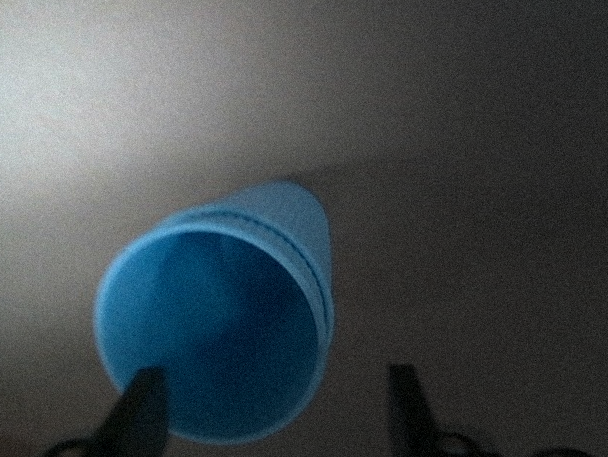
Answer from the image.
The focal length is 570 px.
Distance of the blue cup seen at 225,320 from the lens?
26.2 cm

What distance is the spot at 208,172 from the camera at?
31.9 cm

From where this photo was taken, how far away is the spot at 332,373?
34.7 cm

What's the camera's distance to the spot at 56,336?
37.0 cm

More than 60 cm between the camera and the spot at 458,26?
no

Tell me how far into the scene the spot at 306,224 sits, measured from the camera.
23.1 cm

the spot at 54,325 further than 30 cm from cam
yes

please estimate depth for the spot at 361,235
31.6 cm

